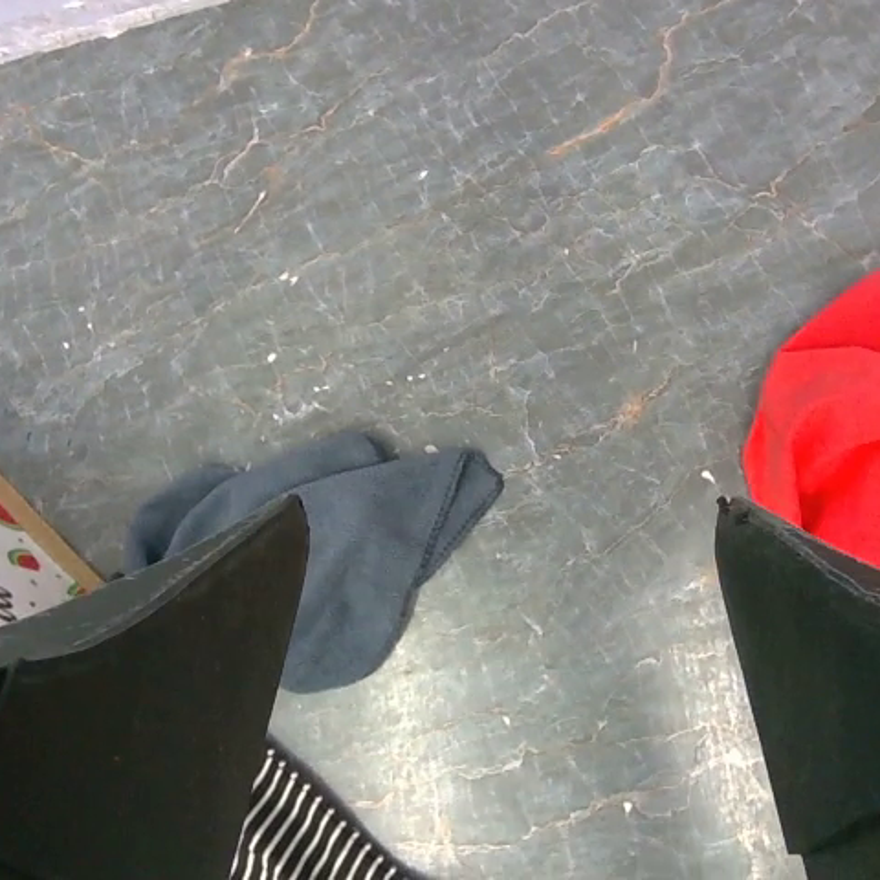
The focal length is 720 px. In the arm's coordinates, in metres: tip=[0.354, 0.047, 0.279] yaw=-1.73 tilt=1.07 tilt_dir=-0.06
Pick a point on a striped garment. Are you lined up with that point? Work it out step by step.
Striped garment: pixel (303, 835)
Where the gripper would land, going straight down: (591, 553)
Gap right in the image ~ -0.164 m
Gap up in the image ~ -0.157 m
Image right, in the arm's axes = (cos(yaw), sin(yaw)) = (cos(-1.73), sin(-1.73)) = (-0.159, -0.987)
Image up, in the arm's axes = (-sin(yaw), cos(yaw)) = (0.987, -0.159)
Move = gap right * image right + gap up * image up = -0.164 * (-0.159, -0.987) + (-0.157) * (0.987, -0.159) = (-0.129, 0.187) m
Target = tip + move = (0.354, 0.047) + (-0.129, 0.187) = (0.225, 0.234) m
Length of the move = sqrt((-0.129)**2 + 0.187**2) = 0.227 m
Lined up (within 0.02 m)? 0.227 >= 0.02, so no
